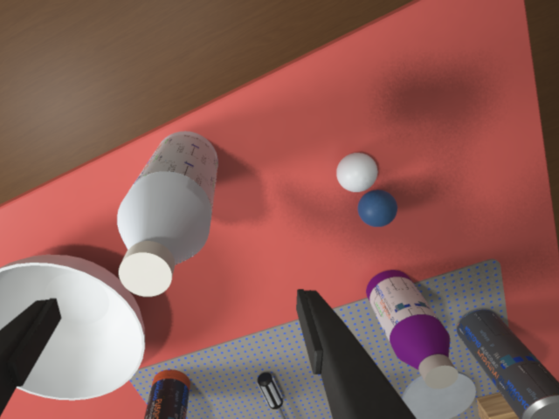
Getting the TCP in line with the spot at pixel (511, 2) takes 27 cm right and 11 cm up.
Aligning the fingers with the bottle @ (412, 327), as seen in the wrist camera, takes a vertical move of 18 cm down.
Moving straight along its axis, the tool tip reaches the level of the spot at pixel (203, 114) after 29 cm.
I need to move sideways to line up with the ball @ (356, 172), and the move is 14 cm right.
To center the bowl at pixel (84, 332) on the tool axis, the gripper moves 17 cm left and 27 cm down.
Horizontally, the bottle @ (412, 327) is offset from the gripper to the right.
To center on the ball @ (377, 208), the arm must translate right.
